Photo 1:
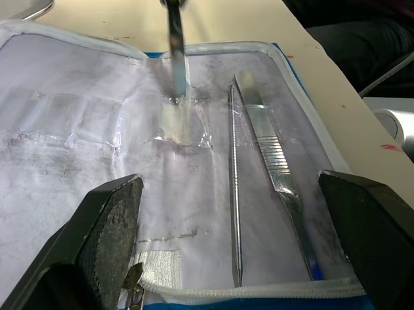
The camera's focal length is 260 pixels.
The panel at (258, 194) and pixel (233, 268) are 31 millimeters apart.
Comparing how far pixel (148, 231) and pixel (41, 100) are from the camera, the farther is pixel (41, 100).
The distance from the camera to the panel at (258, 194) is 102 millimeters.
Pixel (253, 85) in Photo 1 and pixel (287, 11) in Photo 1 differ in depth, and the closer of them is pixel (253, 85) in Photo 1.
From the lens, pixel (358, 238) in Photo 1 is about 74 millimeters away.
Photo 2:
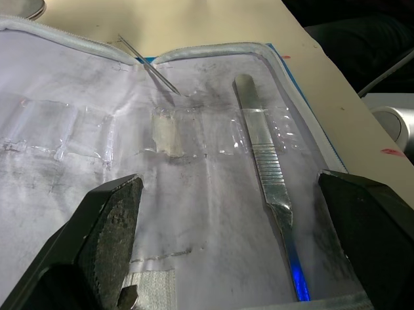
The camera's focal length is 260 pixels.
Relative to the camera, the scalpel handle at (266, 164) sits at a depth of 111 millimeters.
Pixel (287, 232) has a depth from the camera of 91 millimeters.
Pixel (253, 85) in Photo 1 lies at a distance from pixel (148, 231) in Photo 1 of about 102 millimeters.
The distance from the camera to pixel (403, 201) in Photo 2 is 67 millimeters.
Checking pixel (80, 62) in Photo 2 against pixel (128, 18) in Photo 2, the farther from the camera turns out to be pixel (128, 18) in Photo 2.
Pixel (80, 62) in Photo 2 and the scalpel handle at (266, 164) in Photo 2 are 121 millimeters apart.
